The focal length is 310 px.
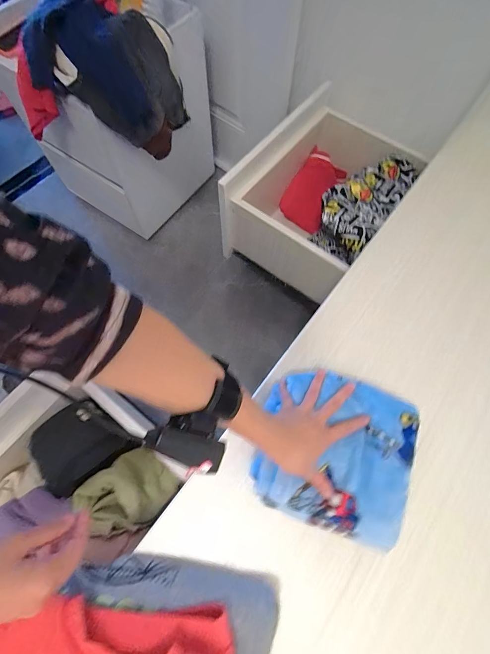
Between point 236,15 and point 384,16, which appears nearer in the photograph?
point 384,16

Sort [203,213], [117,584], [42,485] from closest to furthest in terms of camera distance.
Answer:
[117,584]
[42,485]
[203,213]

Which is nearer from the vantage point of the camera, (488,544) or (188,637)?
(188,637)

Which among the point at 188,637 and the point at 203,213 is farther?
the point at 203,213

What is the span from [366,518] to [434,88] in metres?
0.866

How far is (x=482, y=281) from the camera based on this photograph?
58.5 centimetres

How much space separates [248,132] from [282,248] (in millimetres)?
550

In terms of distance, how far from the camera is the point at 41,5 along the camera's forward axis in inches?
24.16

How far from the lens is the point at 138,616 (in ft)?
1.160

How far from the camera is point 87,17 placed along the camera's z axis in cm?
62.8

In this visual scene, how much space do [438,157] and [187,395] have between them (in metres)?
0.763

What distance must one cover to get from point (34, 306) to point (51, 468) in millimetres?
579

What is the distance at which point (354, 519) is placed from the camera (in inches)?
15.27

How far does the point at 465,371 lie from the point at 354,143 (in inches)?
31.61

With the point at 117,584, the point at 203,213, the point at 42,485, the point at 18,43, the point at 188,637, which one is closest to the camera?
the point at 188,637

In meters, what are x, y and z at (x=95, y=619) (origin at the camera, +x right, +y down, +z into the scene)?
(-0.167, 0.326, 0.350)

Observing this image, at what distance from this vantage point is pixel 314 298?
0.871m

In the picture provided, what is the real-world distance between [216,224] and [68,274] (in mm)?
1034

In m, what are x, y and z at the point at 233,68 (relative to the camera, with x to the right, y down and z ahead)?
(-0.030, -0.696, 0.843)

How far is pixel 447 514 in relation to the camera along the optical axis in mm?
467

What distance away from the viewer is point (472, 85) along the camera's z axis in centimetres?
73.1

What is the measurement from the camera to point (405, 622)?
419 mm

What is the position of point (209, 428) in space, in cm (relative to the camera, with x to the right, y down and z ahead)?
(-3.4, 9.6, 29.7)
